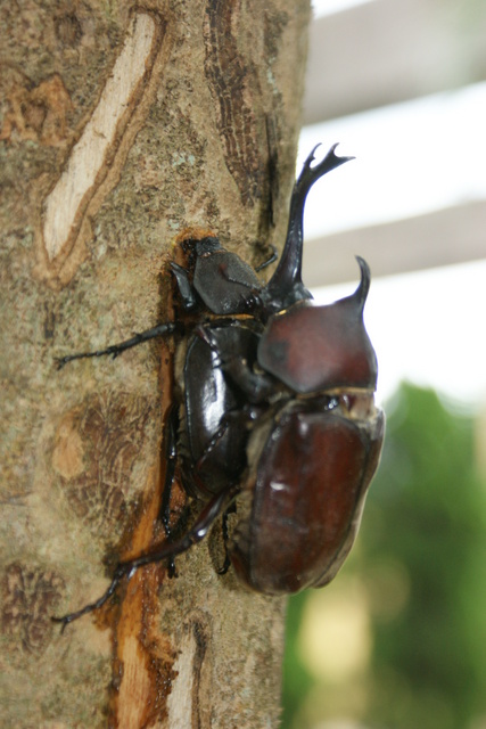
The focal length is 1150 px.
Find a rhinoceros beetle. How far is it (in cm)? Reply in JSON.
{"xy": [266, 411], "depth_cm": 17.3}
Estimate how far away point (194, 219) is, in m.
0.179
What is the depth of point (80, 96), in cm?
16.6
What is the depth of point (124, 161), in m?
0.169
